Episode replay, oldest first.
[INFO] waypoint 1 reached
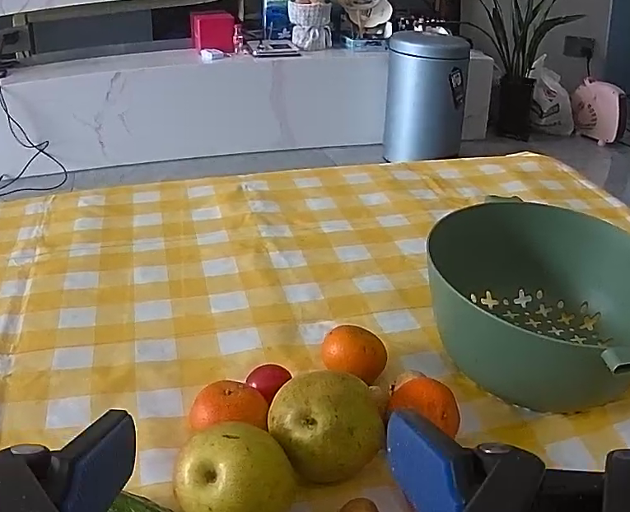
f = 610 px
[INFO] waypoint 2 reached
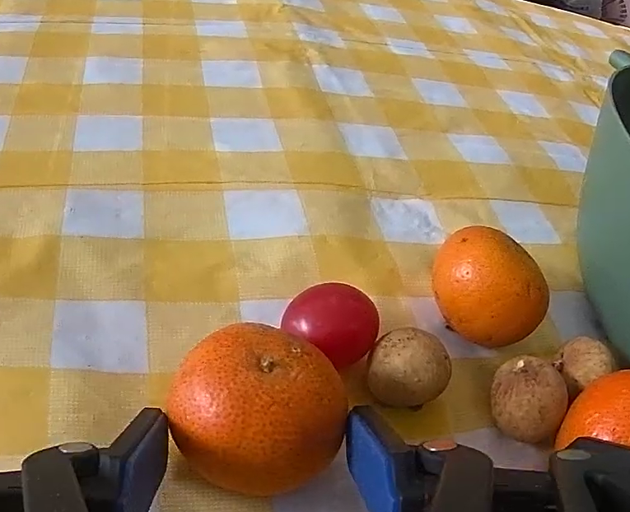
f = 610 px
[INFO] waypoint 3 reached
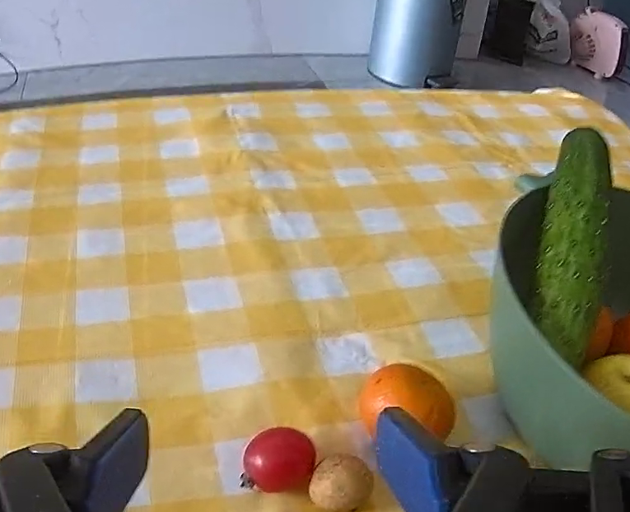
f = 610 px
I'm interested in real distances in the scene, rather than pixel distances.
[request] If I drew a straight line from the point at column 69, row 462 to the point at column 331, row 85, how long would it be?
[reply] 1617 mm.
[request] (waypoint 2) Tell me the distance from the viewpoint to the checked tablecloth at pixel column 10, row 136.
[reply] 245 mm.
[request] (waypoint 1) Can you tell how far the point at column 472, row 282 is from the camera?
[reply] 499 mm.
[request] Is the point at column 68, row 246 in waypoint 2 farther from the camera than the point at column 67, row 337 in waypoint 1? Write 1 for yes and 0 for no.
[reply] 0
